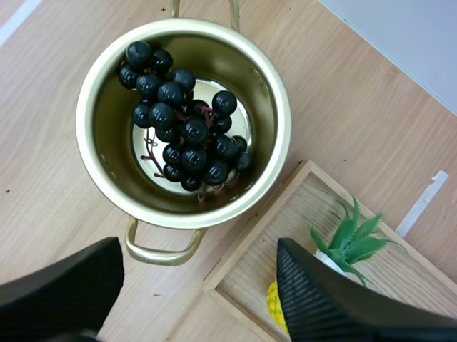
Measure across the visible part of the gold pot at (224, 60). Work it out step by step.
True size ≈ 16.3 cm
Edges: (92, 179), (282, 83)
Size in the image = √((282 − 92)² + (179 − 83)²) = 213 px
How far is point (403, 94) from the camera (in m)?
0.300
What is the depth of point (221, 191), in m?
0.257
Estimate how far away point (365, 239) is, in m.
0.224
